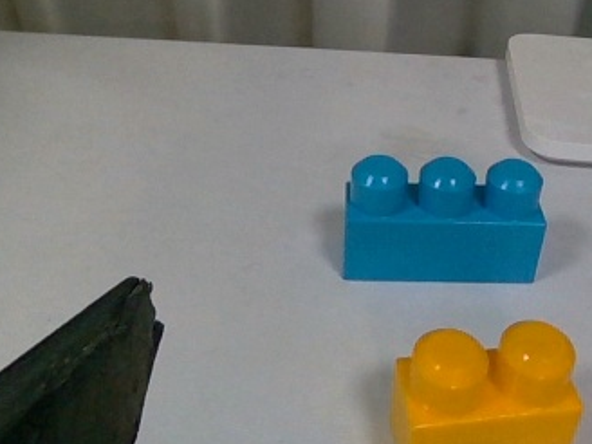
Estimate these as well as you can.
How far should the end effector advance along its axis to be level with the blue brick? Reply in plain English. 20.2 centimeters.
